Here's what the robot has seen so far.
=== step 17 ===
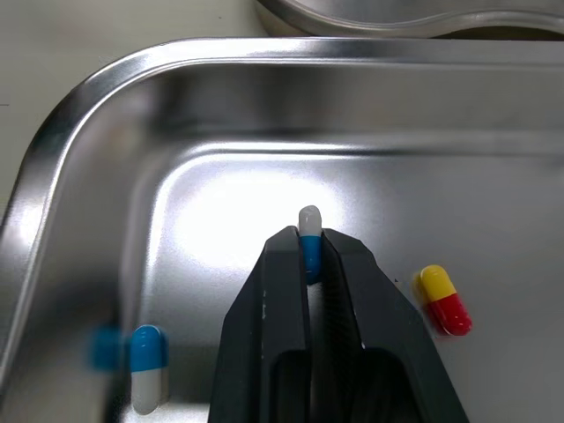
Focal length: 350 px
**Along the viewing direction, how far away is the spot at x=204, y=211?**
115 mm

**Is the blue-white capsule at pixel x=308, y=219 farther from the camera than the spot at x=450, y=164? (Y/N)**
N

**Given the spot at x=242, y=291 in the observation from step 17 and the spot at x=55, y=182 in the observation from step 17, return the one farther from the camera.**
the spot at x=55, y=182 in the observation from step 17

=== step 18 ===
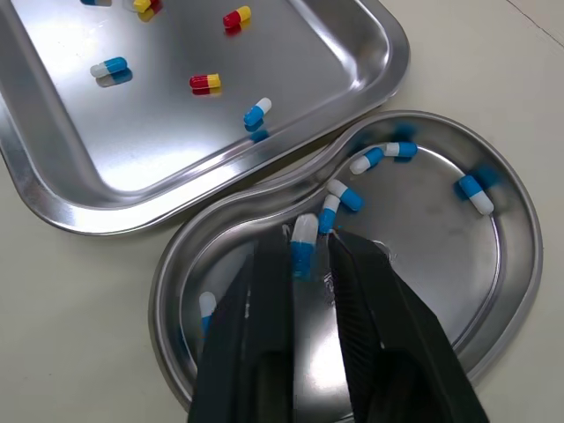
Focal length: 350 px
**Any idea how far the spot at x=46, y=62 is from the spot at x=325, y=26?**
173 mm

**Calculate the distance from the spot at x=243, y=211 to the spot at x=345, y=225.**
51 mm

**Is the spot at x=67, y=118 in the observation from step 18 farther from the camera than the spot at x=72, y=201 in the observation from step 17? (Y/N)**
Y

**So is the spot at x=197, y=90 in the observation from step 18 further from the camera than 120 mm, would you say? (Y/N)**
Y

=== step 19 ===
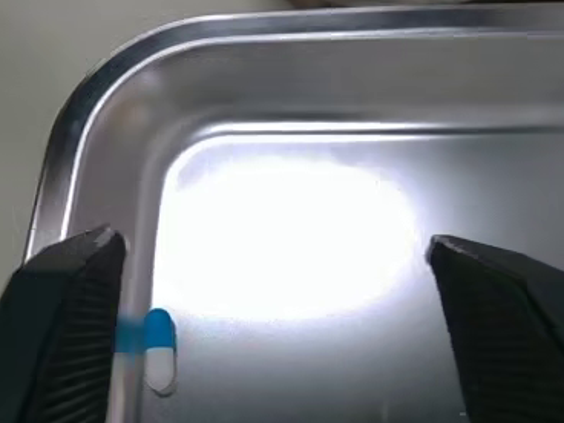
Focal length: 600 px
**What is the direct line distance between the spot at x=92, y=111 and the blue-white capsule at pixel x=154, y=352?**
69 mm

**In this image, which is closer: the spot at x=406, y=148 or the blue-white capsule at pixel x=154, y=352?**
the blue-white capsule at pixel x=154, y=352

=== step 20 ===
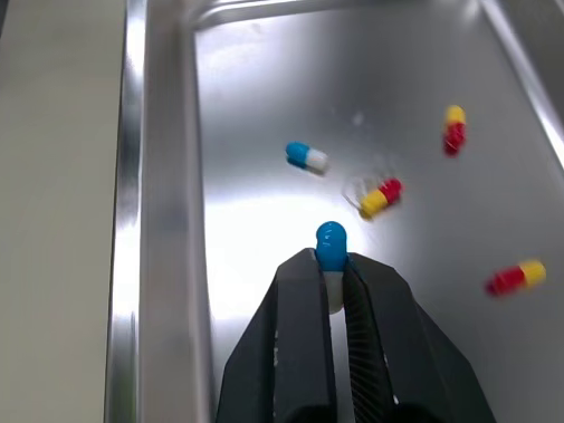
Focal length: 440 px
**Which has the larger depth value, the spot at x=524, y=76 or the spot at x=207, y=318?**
the spot at x=524, y=76

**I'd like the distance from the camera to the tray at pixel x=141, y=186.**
164 mm

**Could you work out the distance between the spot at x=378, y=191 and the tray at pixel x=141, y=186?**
94 mm

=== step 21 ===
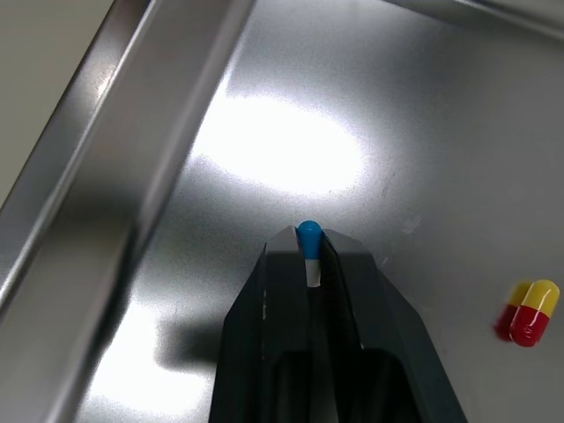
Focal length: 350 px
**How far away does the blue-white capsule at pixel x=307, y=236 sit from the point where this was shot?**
100 mm

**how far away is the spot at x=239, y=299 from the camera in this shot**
75 mm

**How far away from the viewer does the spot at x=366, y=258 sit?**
77 mm

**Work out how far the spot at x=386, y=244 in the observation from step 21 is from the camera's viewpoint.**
108 mm

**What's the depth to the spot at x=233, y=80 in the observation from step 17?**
108 mm

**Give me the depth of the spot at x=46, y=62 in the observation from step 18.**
203 mm

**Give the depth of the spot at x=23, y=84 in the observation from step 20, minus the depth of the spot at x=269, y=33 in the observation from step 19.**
59 mm

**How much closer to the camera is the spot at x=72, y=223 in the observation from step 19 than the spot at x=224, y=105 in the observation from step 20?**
57 mm

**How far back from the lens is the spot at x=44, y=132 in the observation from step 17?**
100 mm

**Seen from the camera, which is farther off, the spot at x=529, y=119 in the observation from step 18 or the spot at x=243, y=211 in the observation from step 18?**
the spot at x=529, y=119 in the observation from step 18

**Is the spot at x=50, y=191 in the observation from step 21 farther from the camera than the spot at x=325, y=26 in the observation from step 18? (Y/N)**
N

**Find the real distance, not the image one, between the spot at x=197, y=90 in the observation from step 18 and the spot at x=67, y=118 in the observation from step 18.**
73 mm

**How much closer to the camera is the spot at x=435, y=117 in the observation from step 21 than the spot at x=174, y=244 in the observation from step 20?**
50 mm

